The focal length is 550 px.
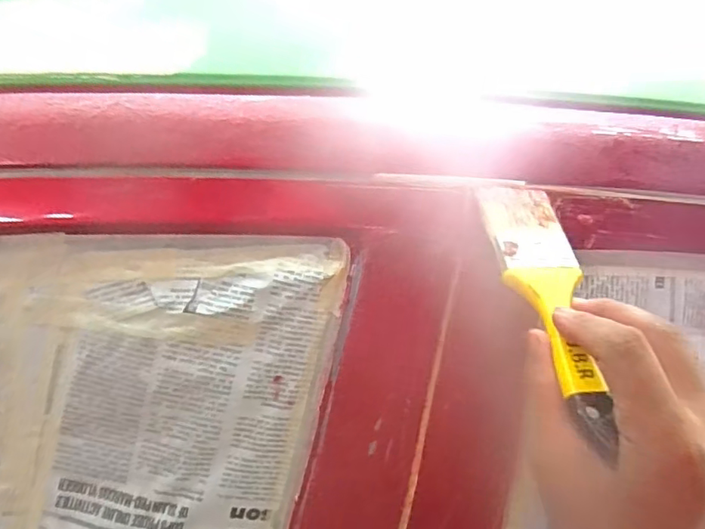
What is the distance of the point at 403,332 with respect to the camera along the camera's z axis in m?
0.357

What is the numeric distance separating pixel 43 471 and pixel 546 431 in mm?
302

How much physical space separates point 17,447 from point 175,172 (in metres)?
0.196

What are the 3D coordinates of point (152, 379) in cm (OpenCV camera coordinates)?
(-12.1, 7.0, 33.4)

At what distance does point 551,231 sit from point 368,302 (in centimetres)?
12.1

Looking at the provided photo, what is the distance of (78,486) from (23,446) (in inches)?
1.63

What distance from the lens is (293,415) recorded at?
1.170 ft

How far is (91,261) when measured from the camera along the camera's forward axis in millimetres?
334

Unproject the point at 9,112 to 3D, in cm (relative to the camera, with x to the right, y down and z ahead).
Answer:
(-20.3, -9.0, 32.9)

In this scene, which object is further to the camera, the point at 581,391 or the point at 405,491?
the point at 405,491

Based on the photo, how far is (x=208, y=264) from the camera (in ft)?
1.121

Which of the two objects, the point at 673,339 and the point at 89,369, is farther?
the point at 89,369

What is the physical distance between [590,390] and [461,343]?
0.118m

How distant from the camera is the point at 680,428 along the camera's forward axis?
218mm

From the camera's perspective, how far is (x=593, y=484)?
0.787 feet

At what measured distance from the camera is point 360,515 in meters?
0.367

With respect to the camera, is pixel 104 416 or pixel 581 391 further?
pixel 104 416

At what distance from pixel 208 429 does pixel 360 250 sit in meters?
0.148

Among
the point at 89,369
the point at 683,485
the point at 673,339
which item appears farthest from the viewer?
the point at 89,369

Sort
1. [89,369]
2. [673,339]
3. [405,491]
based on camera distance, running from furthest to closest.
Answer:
[405,491] > [89,369] > [673,339]

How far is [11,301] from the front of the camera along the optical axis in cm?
33.4

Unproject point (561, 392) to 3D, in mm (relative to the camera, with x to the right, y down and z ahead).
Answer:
(101, 62, 261)

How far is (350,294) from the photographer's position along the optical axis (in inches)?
13.85
